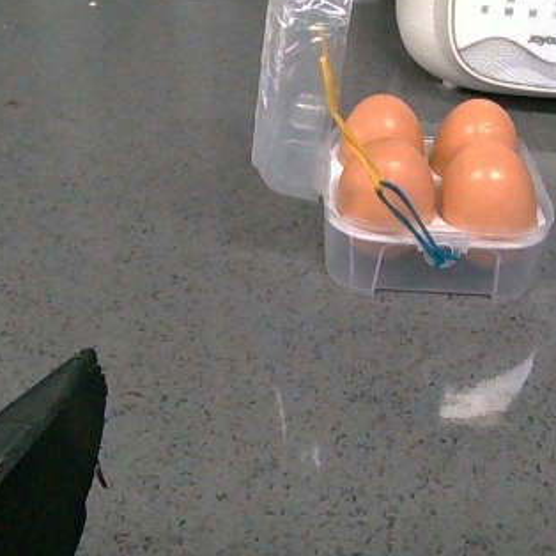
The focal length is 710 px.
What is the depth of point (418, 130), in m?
0.338
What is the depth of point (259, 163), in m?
0.289
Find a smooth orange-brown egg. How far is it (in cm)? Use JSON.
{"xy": [477, 119], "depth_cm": 33.4}
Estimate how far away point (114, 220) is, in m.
0.355
